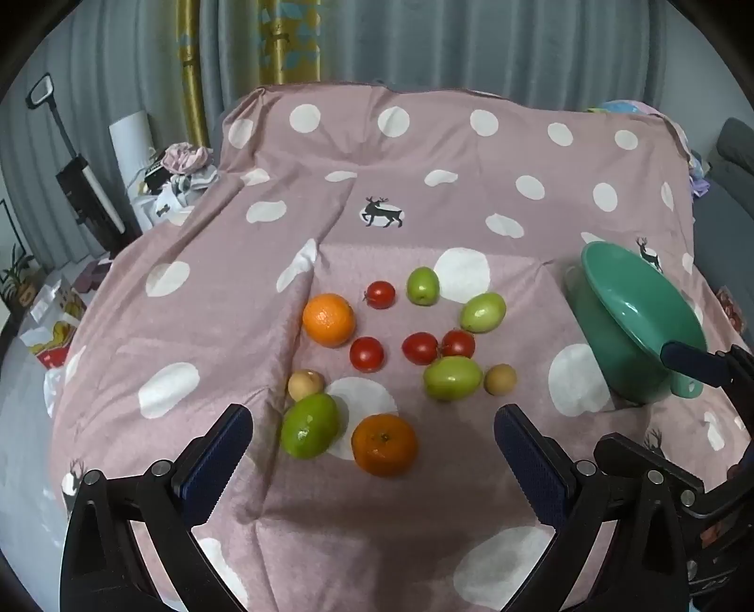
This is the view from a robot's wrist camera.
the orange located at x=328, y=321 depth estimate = 23 cm
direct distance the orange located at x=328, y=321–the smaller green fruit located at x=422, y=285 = 10 cm
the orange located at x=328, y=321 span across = 5 cm
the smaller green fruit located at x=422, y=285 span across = 3 cm
